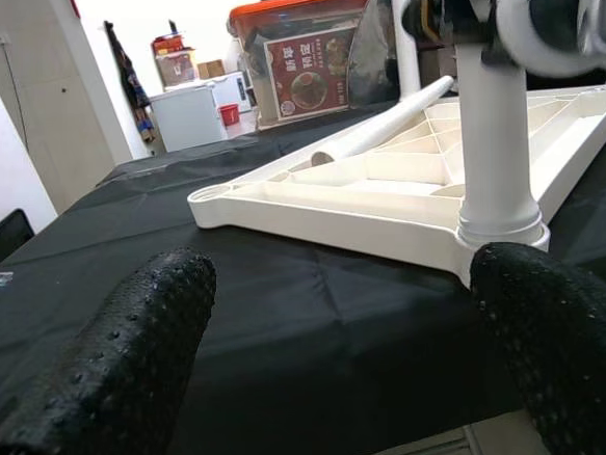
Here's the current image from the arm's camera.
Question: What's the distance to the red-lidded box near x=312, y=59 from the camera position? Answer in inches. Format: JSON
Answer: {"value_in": 31.9}

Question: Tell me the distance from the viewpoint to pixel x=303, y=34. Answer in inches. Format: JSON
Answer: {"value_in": 31.1}

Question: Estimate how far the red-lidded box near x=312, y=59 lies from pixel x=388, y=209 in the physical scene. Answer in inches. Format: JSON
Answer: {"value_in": 22.9}

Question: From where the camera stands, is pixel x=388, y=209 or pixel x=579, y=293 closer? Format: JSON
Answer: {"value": "pixel x=579, y=293"}

